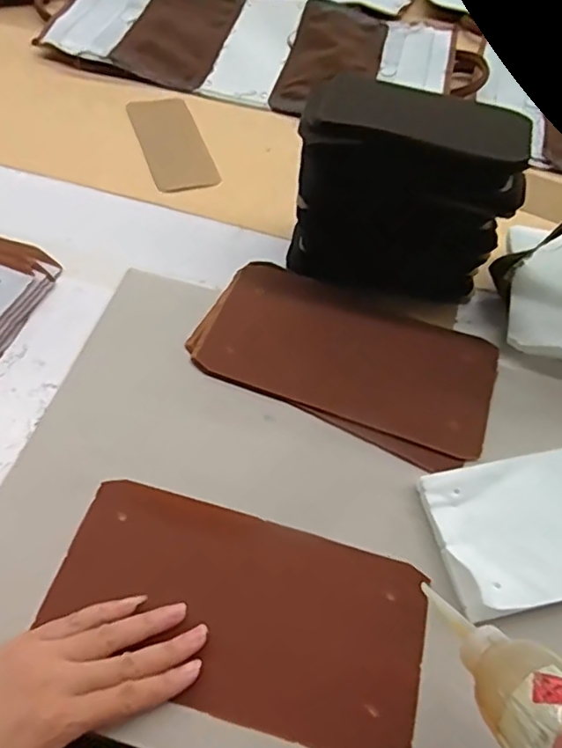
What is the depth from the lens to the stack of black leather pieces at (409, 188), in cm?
52.3
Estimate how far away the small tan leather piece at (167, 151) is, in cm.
68.7
